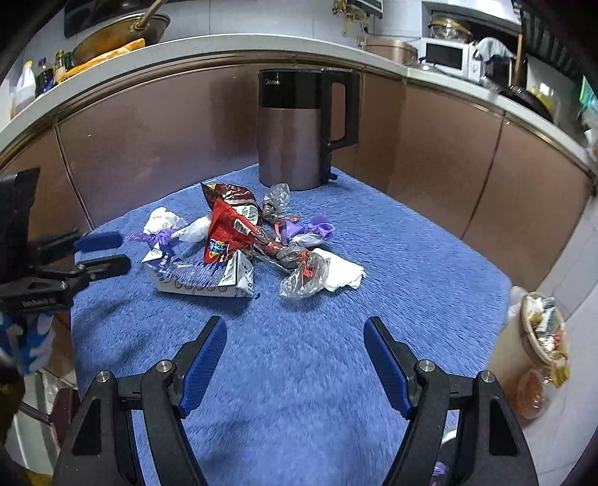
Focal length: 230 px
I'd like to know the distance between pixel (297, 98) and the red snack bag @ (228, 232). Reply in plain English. distance from pixel (297, 98) to the red snack bag @ (228, 232) is roughly 0.261 meters
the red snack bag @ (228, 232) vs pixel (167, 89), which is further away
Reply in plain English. Of the red snack bag @ (228, 232) and pixel (167, 89), the one with the larger depth is pixel (167, 89).
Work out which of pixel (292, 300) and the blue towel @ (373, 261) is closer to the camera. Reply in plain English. Between pixel (292, 300) and the blue towel @ (373, 261), the one that comes first in depth is pixel (292, 300).
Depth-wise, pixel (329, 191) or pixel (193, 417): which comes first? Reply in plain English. Between pixel (193, 417) and pixel (329, 191), the nearer to the camera turns out to be pixel (193, 417).
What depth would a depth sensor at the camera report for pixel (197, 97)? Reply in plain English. Seen from the camera, pixel (197, 97) lies at a depth of 0.355 meters.
